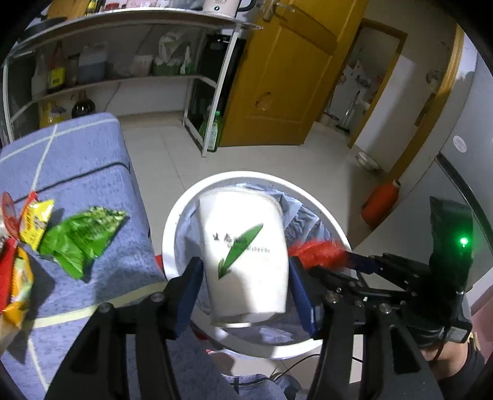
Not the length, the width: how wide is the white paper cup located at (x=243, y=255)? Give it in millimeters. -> 52
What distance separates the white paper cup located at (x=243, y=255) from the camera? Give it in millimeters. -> 100
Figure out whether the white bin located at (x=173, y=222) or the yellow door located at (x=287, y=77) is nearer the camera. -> white bin
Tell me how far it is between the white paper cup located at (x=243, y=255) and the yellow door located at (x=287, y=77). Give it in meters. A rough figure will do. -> 1.15
